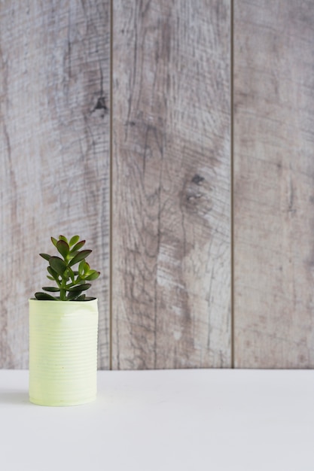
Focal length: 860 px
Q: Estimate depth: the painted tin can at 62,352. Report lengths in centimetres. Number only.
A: 91.4
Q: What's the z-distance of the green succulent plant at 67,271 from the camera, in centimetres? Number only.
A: 94.9
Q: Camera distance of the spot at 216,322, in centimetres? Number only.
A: 113.2
